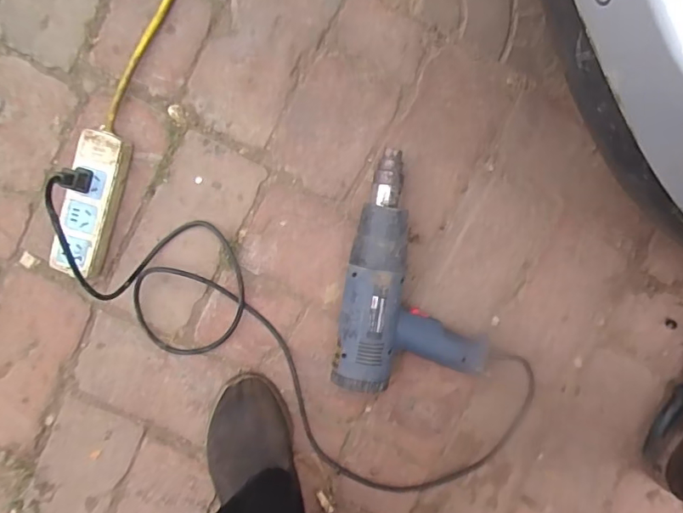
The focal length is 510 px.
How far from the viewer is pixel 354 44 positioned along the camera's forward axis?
603 mm

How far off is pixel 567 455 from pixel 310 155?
522mm

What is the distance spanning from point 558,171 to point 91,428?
67.3 centimetres

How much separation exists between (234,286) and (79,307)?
7.73 inches

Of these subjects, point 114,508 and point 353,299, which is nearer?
point 353,299

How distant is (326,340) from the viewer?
653 millimetres

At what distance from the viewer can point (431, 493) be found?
0.681m

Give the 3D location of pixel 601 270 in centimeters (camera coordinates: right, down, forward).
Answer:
(33.5, 1.8, 65.3)

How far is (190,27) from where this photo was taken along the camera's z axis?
603 millimetres

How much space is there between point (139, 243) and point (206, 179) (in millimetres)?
115

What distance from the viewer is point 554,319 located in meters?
0.661

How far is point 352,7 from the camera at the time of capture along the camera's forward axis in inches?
23.49

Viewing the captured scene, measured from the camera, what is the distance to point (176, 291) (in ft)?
2.065

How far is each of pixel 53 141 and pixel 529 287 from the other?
0.627 meters

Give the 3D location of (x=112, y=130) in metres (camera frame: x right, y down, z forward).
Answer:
(-0.274, -0.151, 0.606)

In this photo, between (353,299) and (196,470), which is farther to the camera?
(196,470)

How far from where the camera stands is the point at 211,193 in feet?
2.040

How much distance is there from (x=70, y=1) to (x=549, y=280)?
26.78 inches

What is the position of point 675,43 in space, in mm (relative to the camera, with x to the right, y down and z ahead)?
(151, -96, 228)

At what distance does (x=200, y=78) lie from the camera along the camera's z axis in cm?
61.2
